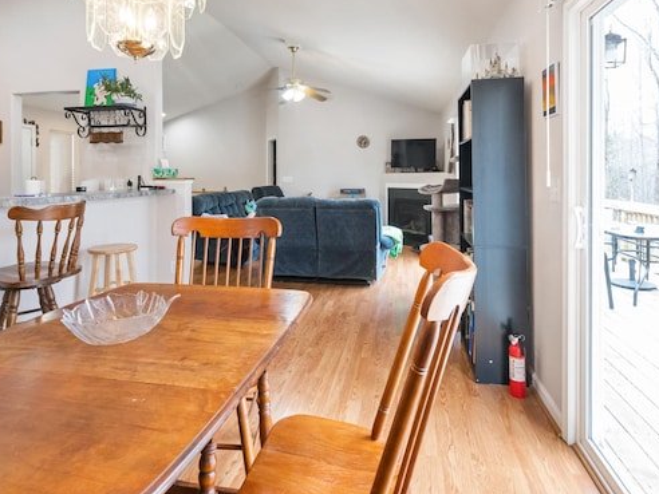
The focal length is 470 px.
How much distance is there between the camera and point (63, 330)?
4.01 ft

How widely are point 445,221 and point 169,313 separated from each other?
295 centimetres

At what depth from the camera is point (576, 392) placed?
2.03 m

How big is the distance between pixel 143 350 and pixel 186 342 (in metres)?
0.10

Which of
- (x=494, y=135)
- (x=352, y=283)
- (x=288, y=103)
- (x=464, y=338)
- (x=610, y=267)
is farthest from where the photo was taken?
(x=288, y=103)

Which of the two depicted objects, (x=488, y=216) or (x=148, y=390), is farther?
(x=488, y=216)

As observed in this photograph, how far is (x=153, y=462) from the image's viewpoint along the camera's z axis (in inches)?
25.6

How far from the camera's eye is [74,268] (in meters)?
2.64

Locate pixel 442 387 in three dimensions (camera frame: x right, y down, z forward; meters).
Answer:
(0.63, 0.78, 2.64)

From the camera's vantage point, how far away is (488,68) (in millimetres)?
2723

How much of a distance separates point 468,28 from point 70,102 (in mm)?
5913

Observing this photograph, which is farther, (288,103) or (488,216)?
(288,103)

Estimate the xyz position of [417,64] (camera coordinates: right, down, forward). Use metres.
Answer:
(1.04, -2.16, 5.63)

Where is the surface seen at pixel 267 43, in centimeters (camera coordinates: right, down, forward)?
(-94, -307, 711)

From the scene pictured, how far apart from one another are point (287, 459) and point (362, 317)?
113 inches

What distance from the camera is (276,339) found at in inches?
46.8

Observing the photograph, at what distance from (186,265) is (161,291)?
3617 millimetres

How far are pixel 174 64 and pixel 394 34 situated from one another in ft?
12.2

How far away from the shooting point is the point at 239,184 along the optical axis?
9968 millimetres

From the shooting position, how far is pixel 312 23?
5279mm

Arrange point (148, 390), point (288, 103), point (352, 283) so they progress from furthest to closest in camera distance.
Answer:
point (288, 103) → point (352, 283) → point (148, 390)

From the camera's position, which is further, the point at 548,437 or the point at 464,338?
the point at 464,338

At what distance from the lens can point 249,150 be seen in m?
9.85
